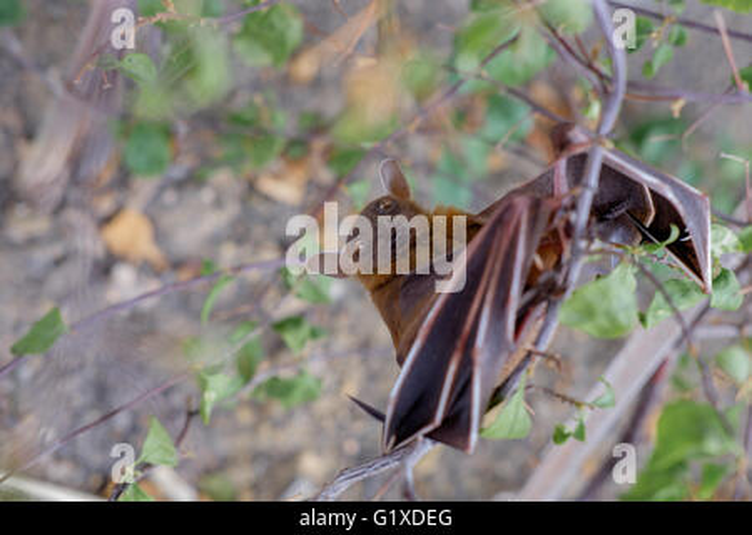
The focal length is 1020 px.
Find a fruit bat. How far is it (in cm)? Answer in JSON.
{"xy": [507, 281], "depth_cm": 27.1}
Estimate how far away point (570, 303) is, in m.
0.280
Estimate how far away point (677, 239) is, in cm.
30.8
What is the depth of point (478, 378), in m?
0.273
